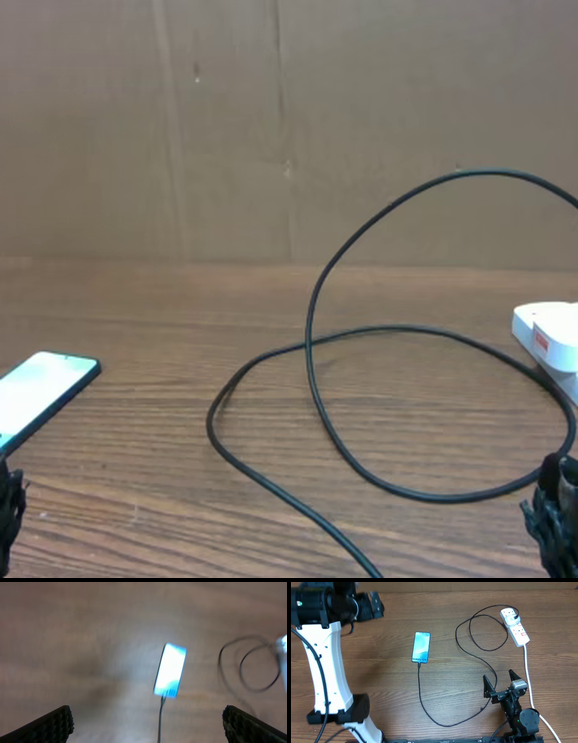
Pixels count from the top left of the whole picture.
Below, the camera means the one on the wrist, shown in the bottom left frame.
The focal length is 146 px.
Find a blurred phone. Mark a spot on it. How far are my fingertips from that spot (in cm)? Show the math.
Where the fingertips would meet: at (142, 714), depth: about 9.5 cm
Blurred phone: at (170, 669), depth: about 46.1 cm
Ahead = object depth - fingertip depth = 46.1 - 9.5 = 36.6 cm
Right of the fingertips: about 8.5 cm
Down from the fingertips: about -1.1 cm
Distance = sqrt(ahead^2 + right^2 + down^2) = sqrt(36.6^2 + 8.5^2 + (-1.1)^2) = 37.6 cm
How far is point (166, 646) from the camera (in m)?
0.46
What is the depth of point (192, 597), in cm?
49.9
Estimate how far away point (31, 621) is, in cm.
40.6
